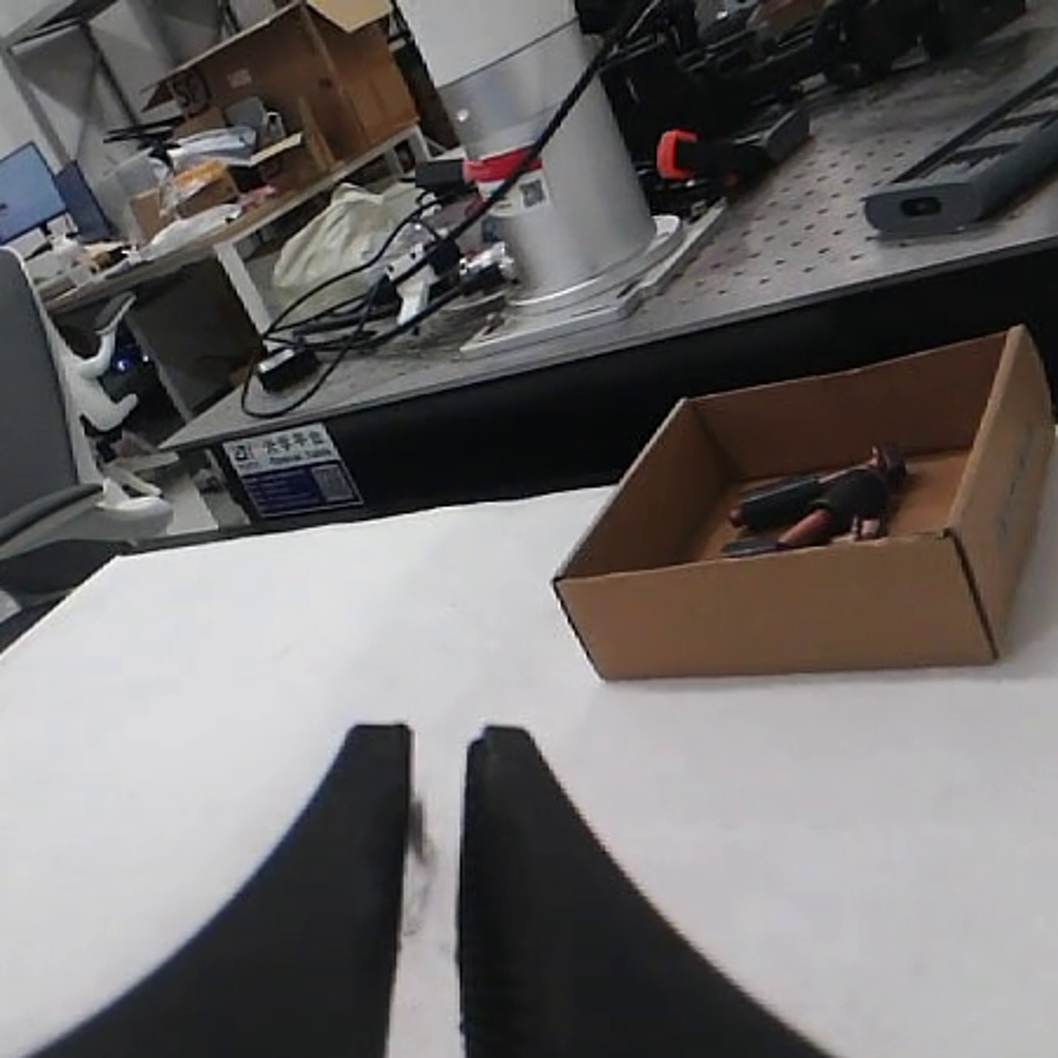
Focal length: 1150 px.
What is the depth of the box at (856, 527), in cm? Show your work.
Physical size ≈ 18.5 cm
Edges: (558, 594), (1045, 485)
Apparent size = sqrt((1045 - 558)^2 + (594 - 485)^2) = 499 px
Depth = focal length * physical size / apparent size = 1150 * 18.5 / 499 = 42.6 cm
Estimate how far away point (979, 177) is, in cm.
53.8
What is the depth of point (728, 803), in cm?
37.0
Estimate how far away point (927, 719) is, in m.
0.363
